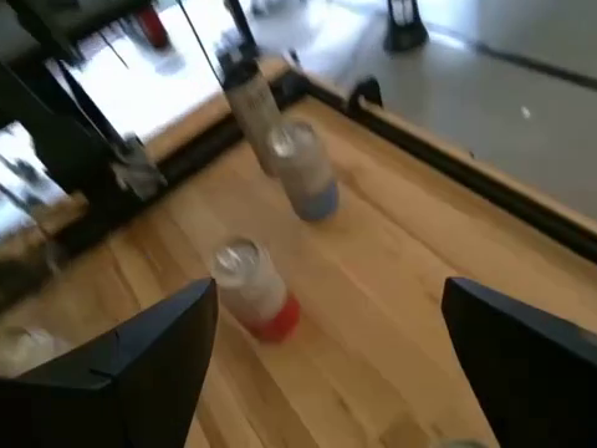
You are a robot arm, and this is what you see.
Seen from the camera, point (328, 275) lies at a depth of 0.478 m.
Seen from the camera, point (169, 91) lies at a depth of 2.490 m.
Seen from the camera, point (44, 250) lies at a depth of 0.611 m.
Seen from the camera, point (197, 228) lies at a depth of 0.587 m.
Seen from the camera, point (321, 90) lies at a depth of 0.677 m.
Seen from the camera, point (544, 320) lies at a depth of 0.078 m.
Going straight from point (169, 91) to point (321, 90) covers 2.083 m.
